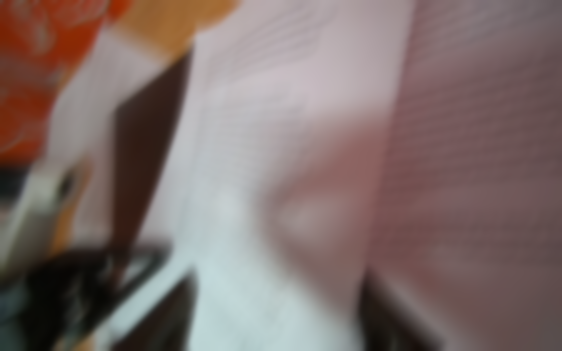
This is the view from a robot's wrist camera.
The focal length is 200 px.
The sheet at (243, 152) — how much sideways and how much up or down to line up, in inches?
0.9 inches to the left, 1.2 inches up.

